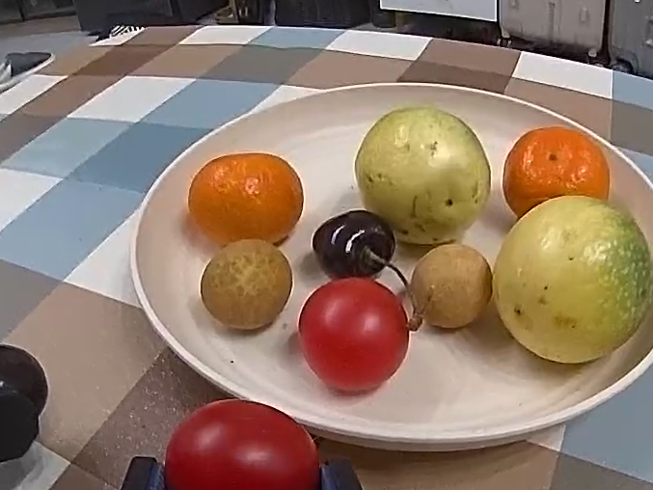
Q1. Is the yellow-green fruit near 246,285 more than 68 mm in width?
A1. No

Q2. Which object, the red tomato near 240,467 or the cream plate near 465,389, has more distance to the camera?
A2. The cream plate

